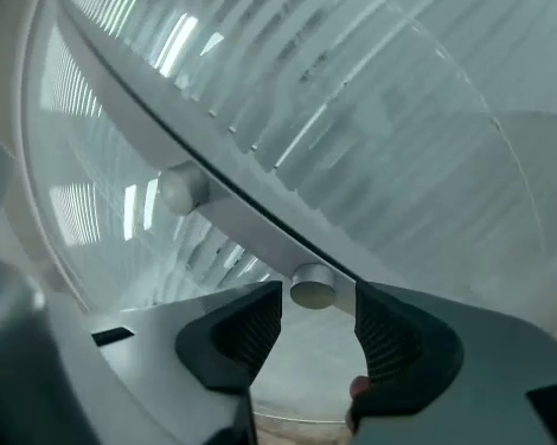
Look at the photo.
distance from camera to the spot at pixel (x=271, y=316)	10.3 cm
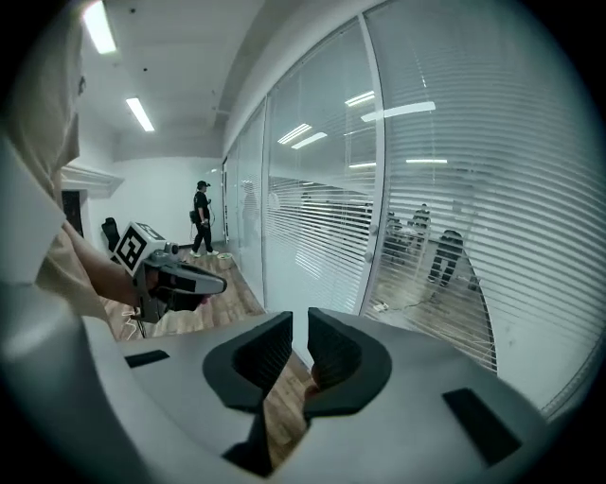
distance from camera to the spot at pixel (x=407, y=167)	36.5 cm
